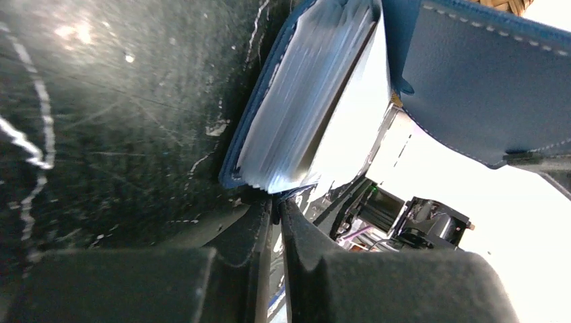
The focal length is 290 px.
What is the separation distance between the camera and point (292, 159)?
100 millimetres

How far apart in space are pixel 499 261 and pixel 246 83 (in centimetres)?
78.5

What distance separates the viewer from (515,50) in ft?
0.234

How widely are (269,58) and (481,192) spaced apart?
0.707 metres

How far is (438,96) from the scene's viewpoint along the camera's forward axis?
0.112m

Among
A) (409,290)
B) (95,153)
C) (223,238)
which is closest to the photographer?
(409,290)

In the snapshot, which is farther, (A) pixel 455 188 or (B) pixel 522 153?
(A) pixel 455 188

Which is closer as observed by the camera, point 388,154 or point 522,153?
point 522,153

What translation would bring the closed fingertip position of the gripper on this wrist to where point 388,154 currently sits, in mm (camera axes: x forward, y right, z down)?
(269, 158, -32)

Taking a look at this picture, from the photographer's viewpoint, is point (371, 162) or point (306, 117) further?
point (371, 162)

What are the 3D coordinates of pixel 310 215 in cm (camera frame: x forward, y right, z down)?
(25.4, 2.6, 4.5)

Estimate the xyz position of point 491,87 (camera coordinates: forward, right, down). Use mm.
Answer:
(89, 66, -24)

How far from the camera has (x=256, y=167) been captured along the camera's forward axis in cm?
10.2

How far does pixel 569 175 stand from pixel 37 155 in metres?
0.203

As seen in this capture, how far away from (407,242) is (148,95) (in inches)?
16.88

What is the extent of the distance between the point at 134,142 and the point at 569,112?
0.385 ft

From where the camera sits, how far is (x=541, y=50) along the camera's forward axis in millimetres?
67

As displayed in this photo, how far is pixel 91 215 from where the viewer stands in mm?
69

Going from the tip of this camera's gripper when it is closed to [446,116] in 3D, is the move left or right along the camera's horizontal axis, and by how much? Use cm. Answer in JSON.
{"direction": "right", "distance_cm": 7.3}

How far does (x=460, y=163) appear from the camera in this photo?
0.643m

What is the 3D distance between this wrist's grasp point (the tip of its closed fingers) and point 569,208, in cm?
70.4

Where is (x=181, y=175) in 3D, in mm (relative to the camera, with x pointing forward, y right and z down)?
(89, -30, 3)

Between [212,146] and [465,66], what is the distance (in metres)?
0.082

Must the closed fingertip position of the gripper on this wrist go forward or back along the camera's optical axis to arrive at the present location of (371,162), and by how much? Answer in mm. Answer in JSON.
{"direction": "forward", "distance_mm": 257}

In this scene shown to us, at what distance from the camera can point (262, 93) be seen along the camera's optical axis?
9.4 centimetres

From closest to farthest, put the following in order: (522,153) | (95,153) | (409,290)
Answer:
(409,290) < (95,153) < (522,153)

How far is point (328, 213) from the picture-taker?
13.71 inches
